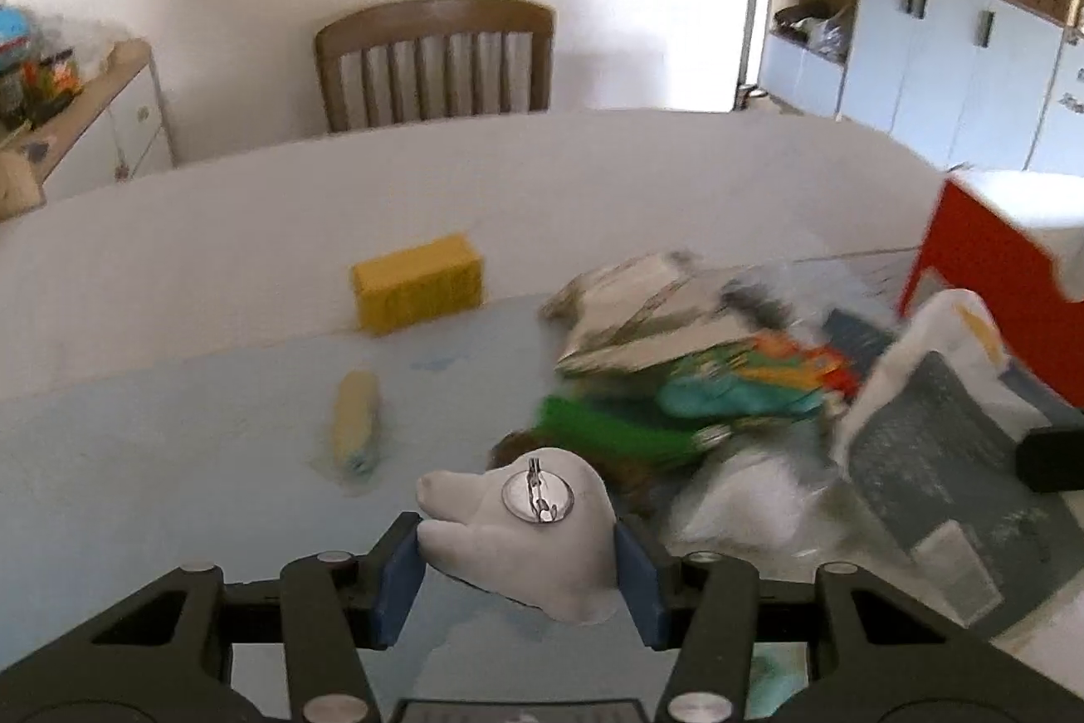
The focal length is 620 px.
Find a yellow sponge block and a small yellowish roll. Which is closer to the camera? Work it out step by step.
Yellow sponge block: at (420, 293), depth ≈ 33.6 cm
Small yellowish roll: at (358, 432), depth ≈ 26.5 cm
Compare the depths: 26.5 < 33.6
Answer: small yellowish roll
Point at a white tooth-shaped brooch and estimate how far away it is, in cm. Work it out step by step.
Location: (526, 532)
Edges: (515, 459), (517, 602)
Size in the image = √((517 - 515)² + (602 - 459)²) = 143 px
Actual size ≈ 3.6 cm
Distance = focal length × actual size / size in the image = 620 × 3.6 / 143 = 15.6 cm
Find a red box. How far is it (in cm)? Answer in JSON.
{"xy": [1024, 291], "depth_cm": 25.4}
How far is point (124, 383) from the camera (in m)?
0.312
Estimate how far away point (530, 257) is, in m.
0.400
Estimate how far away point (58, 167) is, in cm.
54.6
